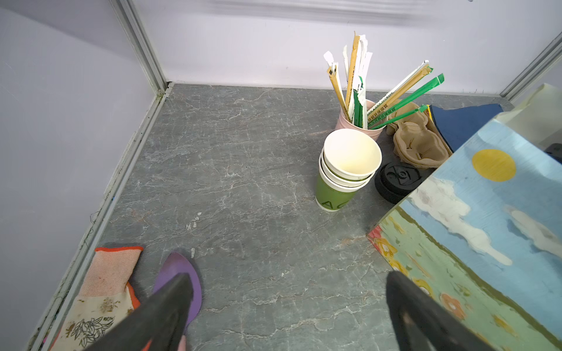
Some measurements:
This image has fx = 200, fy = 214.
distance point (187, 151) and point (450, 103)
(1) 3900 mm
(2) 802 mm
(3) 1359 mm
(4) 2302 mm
2
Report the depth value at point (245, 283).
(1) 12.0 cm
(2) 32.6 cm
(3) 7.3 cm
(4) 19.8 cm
2
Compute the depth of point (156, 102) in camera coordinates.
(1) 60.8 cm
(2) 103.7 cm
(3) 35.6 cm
1
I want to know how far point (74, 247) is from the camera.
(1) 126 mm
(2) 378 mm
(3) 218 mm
2
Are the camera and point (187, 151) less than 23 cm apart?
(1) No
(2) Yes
1
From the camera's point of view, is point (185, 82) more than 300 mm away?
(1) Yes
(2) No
1
